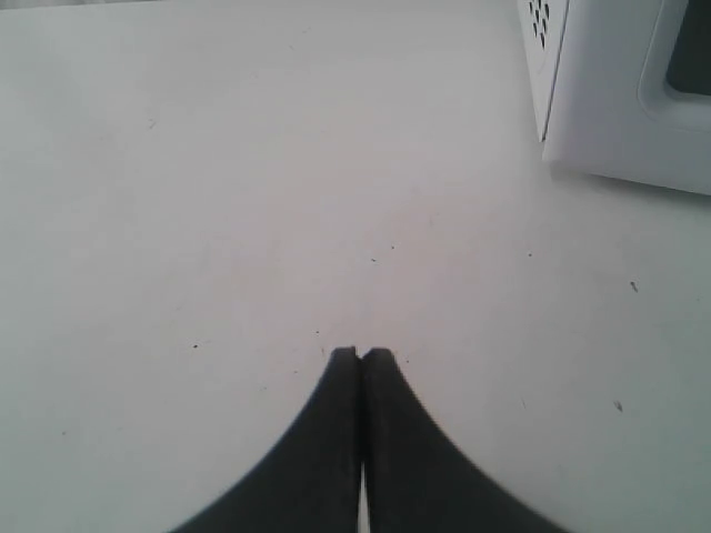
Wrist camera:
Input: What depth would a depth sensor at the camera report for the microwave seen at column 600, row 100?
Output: About 0.298 m.
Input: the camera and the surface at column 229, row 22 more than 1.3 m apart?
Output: No.
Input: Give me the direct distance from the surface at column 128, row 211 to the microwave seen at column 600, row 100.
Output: About 0.325 m.
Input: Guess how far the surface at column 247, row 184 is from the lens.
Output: About 0.418 m.
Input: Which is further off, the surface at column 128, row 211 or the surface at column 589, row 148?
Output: The surface at column 128, row 211.
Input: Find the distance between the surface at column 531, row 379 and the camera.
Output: About 0.269 m.
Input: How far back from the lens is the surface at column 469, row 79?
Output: About 0.501 m.
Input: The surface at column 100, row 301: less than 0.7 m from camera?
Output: Yes.
